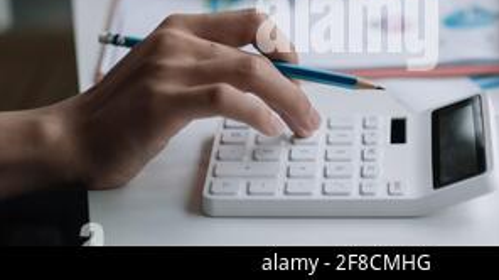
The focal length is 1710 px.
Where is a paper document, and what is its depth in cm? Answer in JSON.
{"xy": [466, 19], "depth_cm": 101.4}
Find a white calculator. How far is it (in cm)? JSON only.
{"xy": [354, 166], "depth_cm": 85.0}
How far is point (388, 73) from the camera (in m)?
0.952
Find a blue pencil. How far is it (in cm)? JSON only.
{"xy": [279, 64], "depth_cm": 88.2}
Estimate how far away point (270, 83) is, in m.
0.847
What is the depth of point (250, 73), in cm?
84.3
